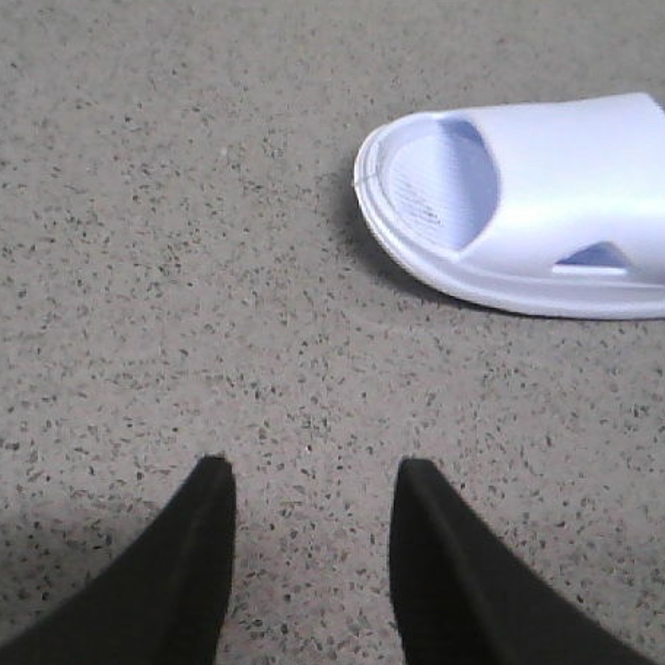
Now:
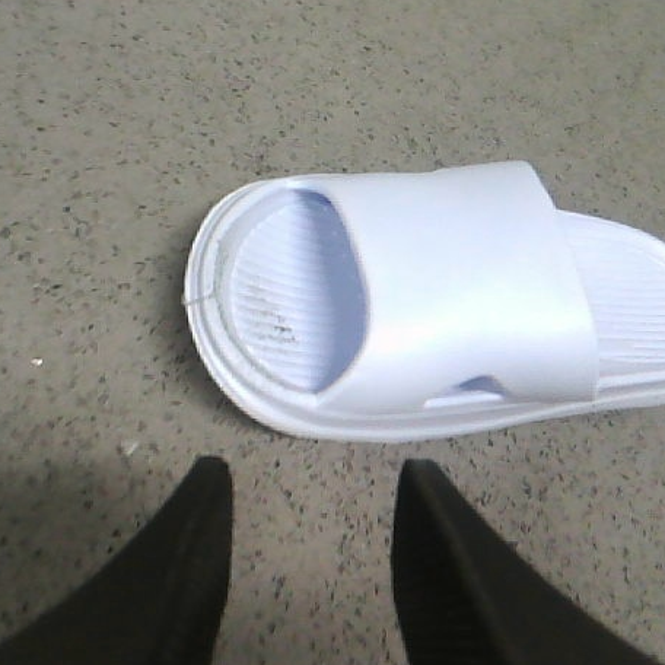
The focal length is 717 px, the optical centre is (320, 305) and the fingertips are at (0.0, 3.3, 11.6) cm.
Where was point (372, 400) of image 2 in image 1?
[503, 254]
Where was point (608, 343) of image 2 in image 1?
out of view
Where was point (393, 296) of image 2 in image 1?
[521, 179]
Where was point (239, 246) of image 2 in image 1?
[395, 153]
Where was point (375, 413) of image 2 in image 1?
[507, 272]
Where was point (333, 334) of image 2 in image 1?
[471, 221]
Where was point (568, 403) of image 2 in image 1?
out of view
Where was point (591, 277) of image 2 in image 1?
out of view
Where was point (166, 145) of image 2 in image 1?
[337, 102]
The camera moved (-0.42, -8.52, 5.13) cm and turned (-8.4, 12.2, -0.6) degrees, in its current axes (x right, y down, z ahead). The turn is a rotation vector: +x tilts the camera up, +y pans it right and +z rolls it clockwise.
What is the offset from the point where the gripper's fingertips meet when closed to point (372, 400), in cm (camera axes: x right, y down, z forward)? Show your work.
In image 1: (503, 254)
Lens distortion: small
Corrected for the turn = (503, 254) rotated by (8.4, -12.2, 0.6) degrees = (349, 150)
Shift in y = 150 − 400 = -250 px
Pixels from centre = 150 − 305 = -155 px
Depth = (focal length × move down − pixels from centre × move ahead) ÷ shift = (717 × (-8.52) − (-155) × 5.13) ÷ (-250) = (-6108.84 − (-795.15)) ÷ (-250) = -5313.69 ÷ (-250) = 21.3 cm
Right of the camera = (x − centre x) × depth ÷ focal length = (372 − 320) × 21.3 ÷ 717 = 1.5 cm
Down from the camera = (y − centre y) × depth ÷ focal length = (400 − 305) × 21.3 ÷ 717 = 2.8 cm
From the fingertips = (right, down, depth) − fingertips = (1.5, 2.8, 21.3) − (0.0, 3.3, 11.6) = (1.5, -0.5, 9.7) cm
Between the fingers? no
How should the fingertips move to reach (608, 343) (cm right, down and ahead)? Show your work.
In image 1: out of view, so can't triangulate
Estimated depth ≈ 28.1 cm
Right of the camera = (x − centre x) × depth ÷ focal length = (608 − 320) × 28.1 ÷ 717 = 11.3 cm
Down from the camera = (y − centre y) × depth ÷ focal length = (343 − 305) × 28.1 ÷ 717 = 1.5 cm
From the fingertips = (right, down, depth) − fingertips = (11.3, 1.5, 28.1) − (0.0, 3.3, 11.6) = (11.3, -1.8, 16.5) cm
Between the fingers? no
